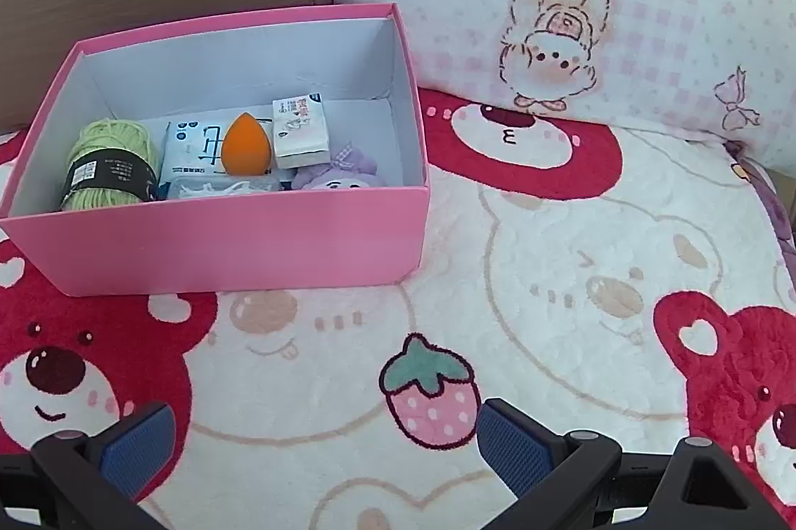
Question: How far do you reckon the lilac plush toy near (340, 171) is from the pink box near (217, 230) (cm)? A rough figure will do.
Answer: 12 cm

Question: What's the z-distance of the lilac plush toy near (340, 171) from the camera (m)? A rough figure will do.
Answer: 0.39 m

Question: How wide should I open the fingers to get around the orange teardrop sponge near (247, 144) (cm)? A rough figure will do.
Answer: 4 cm

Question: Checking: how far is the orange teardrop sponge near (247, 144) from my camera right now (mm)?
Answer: 398 mm

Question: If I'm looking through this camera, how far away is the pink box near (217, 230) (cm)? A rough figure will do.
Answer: 32 cm

